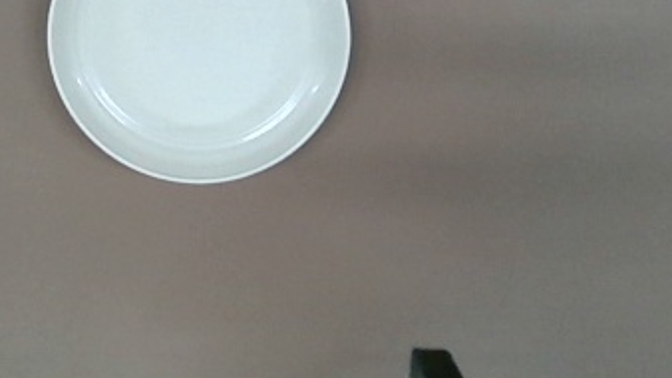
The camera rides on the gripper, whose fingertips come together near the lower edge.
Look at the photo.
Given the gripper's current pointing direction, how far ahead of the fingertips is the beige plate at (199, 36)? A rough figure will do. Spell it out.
Thirty-seven centimetres.

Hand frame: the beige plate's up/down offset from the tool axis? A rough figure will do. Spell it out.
Five centimetres up.

